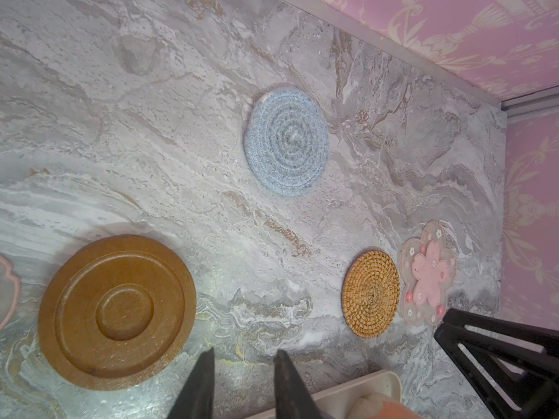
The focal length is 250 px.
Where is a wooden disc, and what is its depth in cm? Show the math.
Location: (116, 310)
Edges: (66, 262), (167, 364)
Span in the image = sqrt((167 - 66)^2 + (364 - 262)^2) = 144 px
Actual span: about 10.8 cm
Depth = focal length * actual span / span in the image = 250 * 10.8 / 144 = 18.8 cm
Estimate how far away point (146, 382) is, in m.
0.212
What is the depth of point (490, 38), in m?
0.361
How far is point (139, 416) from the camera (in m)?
0.210
